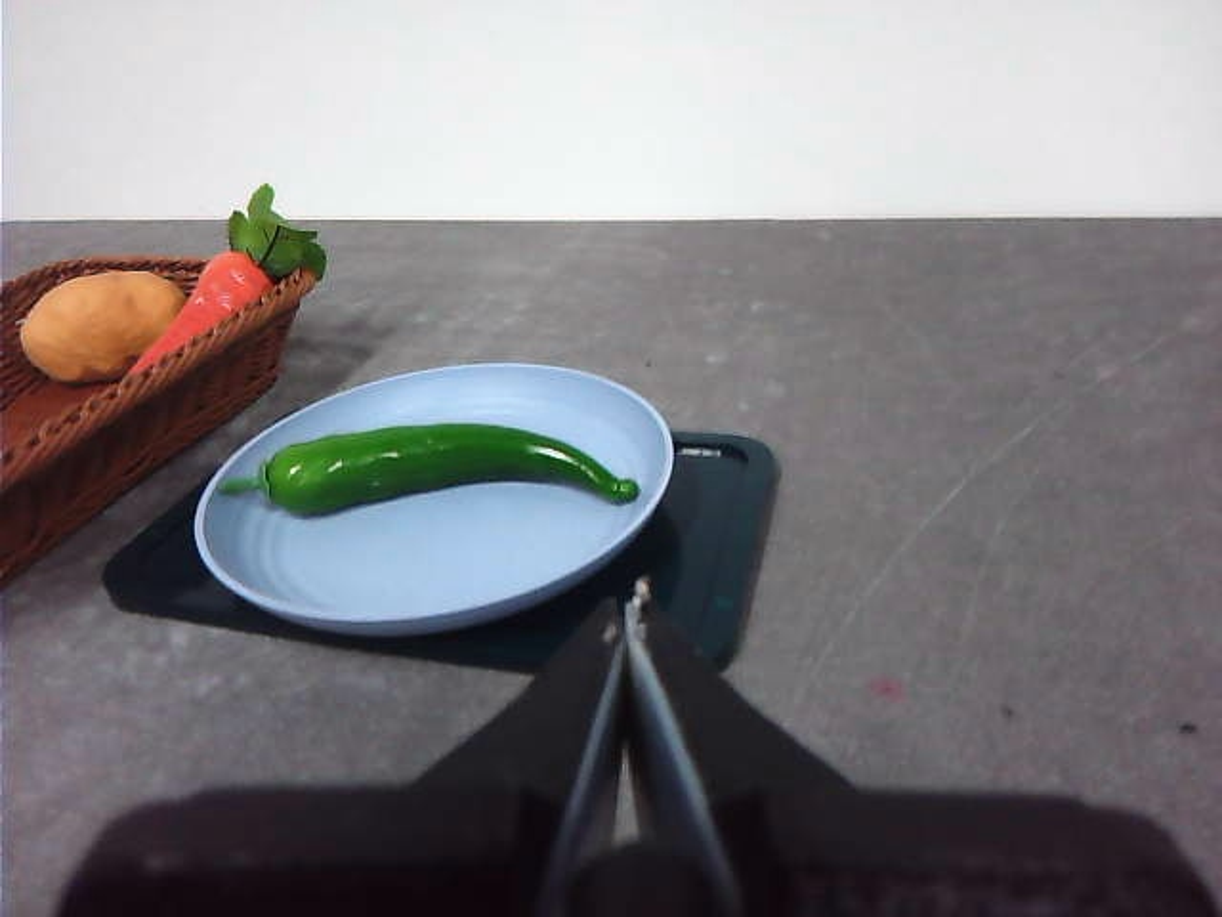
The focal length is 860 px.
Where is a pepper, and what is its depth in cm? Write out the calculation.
Location: (346, 469)
Edges: (258, 474), (595, 461)
Apparent size = sqrt((595 - 258)^2 + (474 - 461)^2) = 337 px
Real size: about 14.6 cm
Distance from the camera = focal length * real size / apparent size = 860 * 14.6 / 337 = 37.3 cm
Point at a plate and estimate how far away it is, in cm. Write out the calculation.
Location: (464, 554)
Edges: (197, 548), (672, 452)
Apparent size = sqrt((672 - 197)^2 + (548 - 452)^2) = 485 px
Real size: about 19.0 cm
Distance from the camera = focal length * real size / apparent size = 860 * 19.0 / 485 = 33.7 cm
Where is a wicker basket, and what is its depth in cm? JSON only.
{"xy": [79, 444], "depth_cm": 37.1}
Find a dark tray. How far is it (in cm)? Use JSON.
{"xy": [697, 549], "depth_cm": 35.4}
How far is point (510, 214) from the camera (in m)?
0.781
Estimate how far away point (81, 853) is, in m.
0.257
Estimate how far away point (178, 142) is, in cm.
81.4
